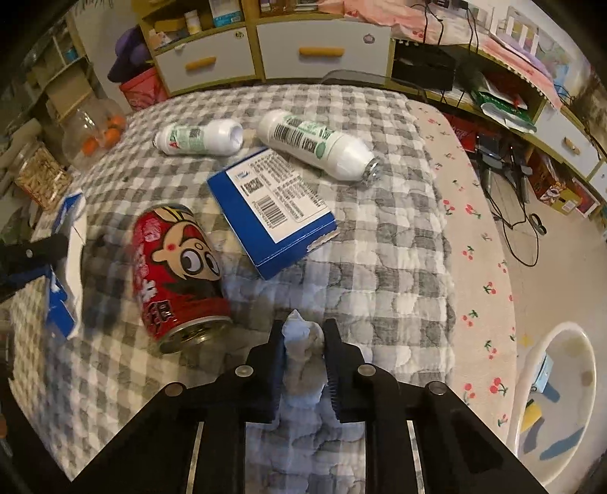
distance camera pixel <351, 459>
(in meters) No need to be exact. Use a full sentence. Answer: The distance between the camera and pixel <351, 459> comes out to 0.10m.
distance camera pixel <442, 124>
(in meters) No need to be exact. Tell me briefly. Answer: The estimated depth of pixel <442, 124> from the camera is 0.23m.
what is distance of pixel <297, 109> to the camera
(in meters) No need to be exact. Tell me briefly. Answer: From the viewpoint of this photo, pixel <297, 109> is 0.23m away.
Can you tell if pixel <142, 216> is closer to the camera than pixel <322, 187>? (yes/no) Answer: Yes.
